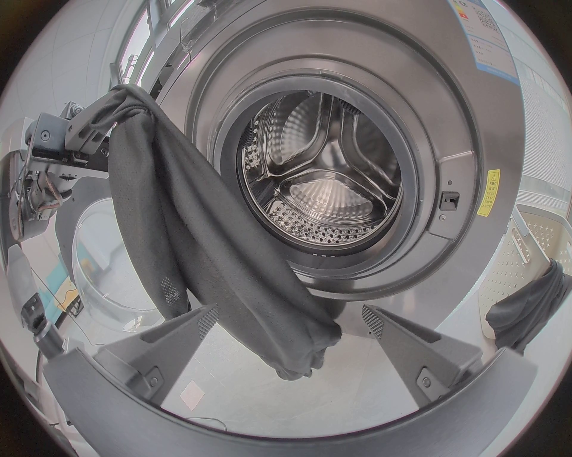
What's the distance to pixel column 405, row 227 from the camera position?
around 16.1 cm
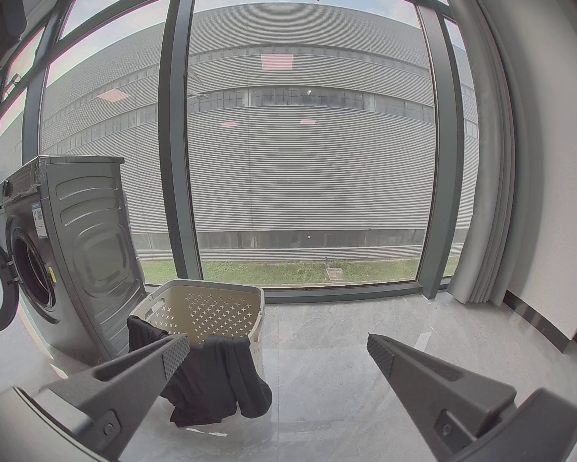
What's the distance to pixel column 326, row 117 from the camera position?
around 88.6 cm
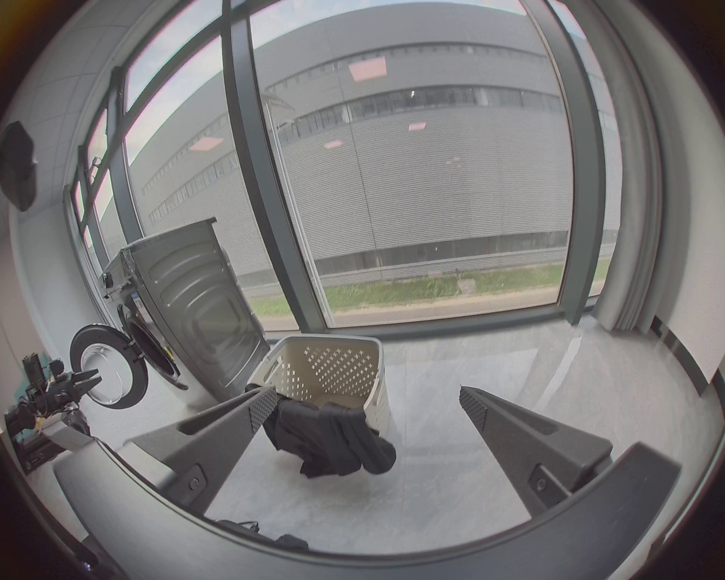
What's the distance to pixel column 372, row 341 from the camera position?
around 57.1 cm
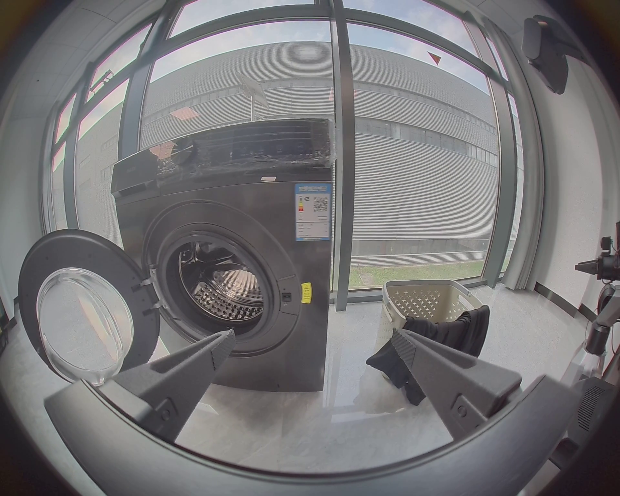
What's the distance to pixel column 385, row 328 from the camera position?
around 58.3 cm
